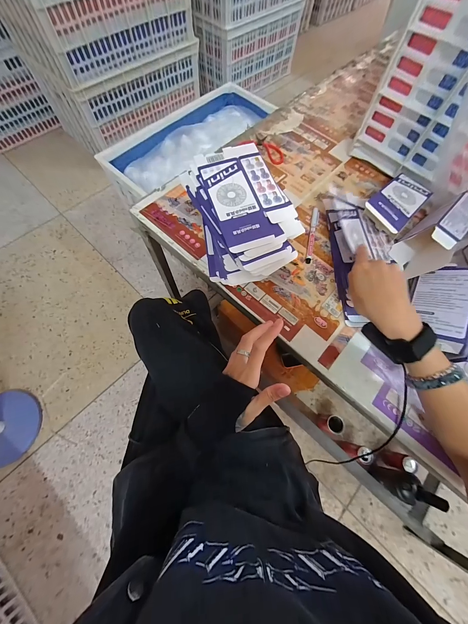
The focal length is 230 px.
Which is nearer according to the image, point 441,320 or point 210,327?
point 441,320

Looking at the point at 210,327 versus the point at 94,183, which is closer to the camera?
the point at 210,327

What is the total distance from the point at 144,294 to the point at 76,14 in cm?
120.8

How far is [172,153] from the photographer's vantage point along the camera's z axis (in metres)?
1.08

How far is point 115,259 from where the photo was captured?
1260mm

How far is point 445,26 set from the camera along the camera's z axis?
0.37 meters

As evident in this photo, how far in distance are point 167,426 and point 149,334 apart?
18.1 cm

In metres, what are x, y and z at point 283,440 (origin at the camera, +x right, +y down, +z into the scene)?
(0.091, 0.238, 0.432)

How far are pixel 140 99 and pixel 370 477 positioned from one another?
2.17 m

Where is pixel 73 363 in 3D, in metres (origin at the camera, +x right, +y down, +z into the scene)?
(-0.718, 0.230, 1.050)

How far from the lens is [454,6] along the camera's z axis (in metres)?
0.36

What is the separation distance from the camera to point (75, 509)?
870 millimetres

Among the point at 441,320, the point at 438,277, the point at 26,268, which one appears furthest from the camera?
the point at 26,268

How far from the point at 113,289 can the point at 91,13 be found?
47.63 inches

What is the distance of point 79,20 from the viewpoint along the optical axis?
39.94 inches

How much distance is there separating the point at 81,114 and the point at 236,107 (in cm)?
82.0

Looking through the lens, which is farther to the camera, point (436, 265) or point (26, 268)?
point (26, 268)

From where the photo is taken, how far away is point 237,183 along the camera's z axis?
414mm

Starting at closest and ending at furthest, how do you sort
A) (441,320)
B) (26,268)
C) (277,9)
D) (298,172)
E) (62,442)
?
1. (441,320)
2. (298,172)
3. (62,442)
4. (26,268)
5. (277,9)

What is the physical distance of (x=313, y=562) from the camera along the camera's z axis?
0.23m

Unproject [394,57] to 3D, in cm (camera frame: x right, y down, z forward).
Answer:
(29.4, -46.6, 42.9)

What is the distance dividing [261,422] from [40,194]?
1.82 metres

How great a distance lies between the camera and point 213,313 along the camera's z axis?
985 mm
